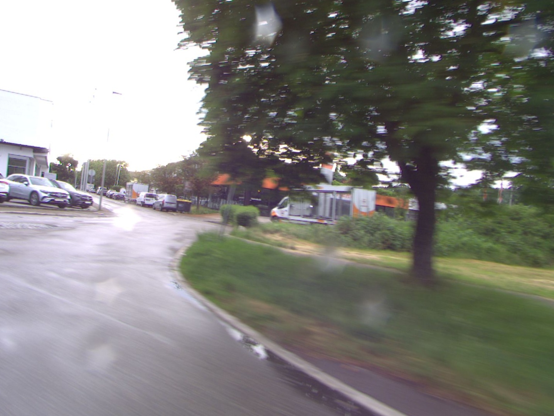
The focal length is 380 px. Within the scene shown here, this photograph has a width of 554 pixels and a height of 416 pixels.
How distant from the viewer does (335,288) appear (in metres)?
7.33

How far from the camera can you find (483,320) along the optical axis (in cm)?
583

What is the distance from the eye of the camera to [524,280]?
1650cm

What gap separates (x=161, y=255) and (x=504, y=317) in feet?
25.3

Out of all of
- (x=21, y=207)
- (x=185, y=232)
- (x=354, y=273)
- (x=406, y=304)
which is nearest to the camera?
(x=406, y=304)

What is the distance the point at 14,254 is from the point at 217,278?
445 cm

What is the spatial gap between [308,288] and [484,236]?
76.5 feet

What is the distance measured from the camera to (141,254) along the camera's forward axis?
974cm

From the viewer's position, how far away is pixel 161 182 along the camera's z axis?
48811mm

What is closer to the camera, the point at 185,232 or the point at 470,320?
the point at 470,320

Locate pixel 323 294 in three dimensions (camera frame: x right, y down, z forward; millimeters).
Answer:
(801, 1460, 6758)

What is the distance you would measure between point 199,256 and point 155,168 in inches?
1689

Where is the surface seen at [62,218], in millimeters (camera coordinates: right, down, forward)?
(-10645, 502, 17975)

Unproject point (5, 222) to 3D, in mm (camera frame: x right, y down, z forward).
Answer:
(-9807, 519, 12955)

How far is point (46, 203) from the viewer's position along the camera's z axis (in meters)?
19.6

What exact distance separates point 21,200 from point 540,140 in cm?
2317

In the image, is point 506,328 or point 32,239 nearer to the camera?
point 506,328

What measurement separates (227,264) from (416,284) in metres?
4.02

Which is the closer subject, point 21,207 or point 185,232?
point 185,232

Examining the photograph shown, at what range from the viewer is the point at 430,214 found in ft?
27.9

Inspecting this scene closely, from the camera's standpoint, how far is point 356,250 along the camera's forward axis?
62.1ft

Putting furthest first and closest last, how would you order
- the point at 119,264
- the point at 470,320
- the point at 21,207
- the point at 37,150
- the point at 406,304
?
the point at 37,150
the point at 21,207
the point at 119,264
the point at 406,304
the point at 470,320

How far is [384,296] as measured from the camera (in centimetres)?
691
